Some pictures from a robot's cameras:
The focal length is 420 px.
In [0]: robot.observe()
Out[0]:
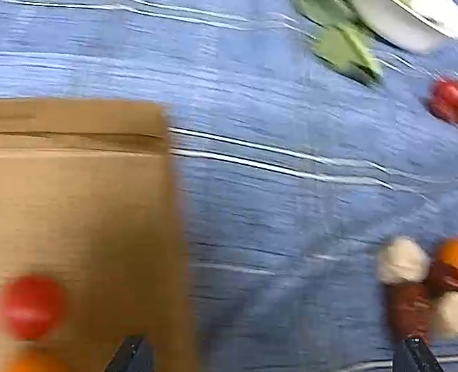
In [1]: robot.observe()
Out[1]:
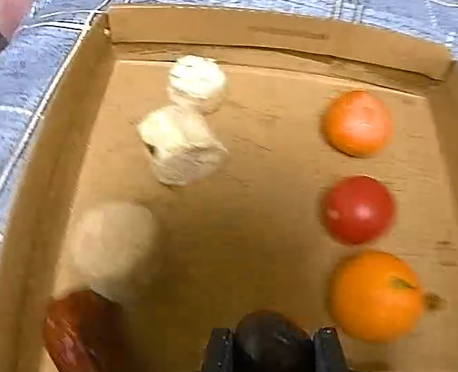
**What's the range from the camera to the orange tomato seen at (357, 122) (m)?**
About 0.19 metres

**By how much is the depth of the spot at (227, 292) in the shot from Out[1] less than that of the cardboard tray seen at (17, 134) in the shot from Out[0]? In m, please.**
0.05 metres

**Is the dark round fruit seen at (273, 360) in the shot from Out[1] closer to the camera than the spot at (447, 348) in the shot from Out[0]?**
Yes

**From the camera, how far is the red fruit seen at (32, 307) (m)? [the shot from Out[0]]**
About 0.16 metres

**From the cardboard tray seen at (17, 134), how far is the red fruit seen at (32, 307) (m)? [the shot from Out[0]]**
About 0.11 metres

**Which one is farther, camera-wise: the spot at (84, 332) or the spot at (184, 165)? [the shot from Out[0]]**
The spot at (184, 165)

